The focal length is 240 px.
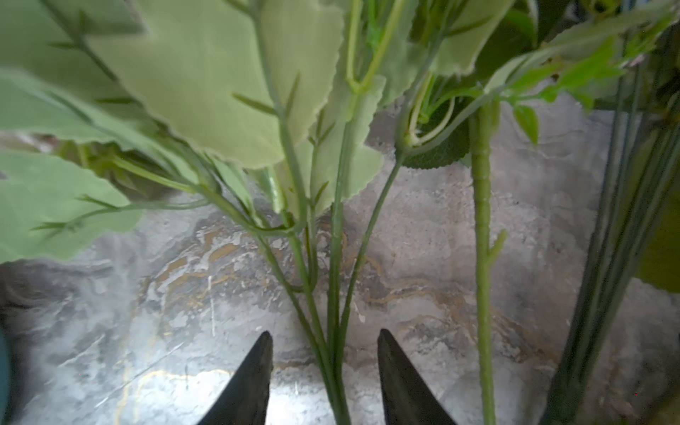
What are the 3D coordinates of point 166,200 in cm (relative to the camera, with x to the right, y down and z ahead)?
(-7.7, -0.4, 11.6)

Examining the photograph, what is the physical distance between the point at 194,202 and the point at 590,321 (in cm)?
18.3

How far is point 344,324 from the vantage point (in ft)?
0.370

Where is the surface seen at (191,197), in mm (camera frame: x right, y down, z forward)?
(-65, -5, 116)

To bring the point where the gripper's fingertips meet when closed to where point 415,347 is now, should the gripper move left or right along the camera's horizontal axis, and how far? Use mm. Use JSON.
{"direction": "right", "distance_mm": 45}

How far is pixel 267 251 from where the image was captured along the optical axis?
115mm

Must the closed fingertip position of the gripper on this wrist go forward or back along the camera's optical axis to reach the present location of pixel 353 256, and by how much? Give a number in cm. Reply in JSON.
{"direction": "forward", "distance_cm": 2.2}

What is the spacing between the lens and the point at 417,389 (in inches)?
2.55

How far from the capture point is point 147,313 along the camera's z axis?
11.1 cm

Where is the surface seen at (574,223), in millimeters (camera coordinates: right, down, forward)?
(130, 7, 122)

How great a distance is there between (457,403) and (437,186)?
9.8 centimetres

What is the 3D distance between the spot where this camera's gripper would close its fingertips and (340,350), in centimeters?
2.2

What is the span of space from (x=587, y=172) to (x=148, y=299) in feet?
0.755

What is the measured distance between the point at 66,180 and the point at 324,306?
0.103 m

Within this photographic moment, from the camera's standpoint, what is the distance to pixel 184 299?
112 mm

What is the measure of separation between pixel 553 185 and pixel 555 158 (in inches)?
0.54

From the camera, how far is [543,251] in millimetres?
120

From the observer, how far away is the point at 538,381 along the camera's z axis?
0.375 ft

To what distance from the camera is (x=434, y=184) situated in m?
0.122

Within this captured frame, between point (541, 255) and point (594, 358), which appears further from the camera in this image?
point (541, 255)

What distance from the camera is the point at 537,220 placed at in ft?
0.399

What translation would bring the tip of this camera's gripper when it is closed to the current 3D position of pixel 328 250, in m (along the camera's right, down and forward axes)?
(0.004, -0.031, 0.022)

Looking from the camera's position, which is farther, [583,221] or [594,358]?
[583,221]
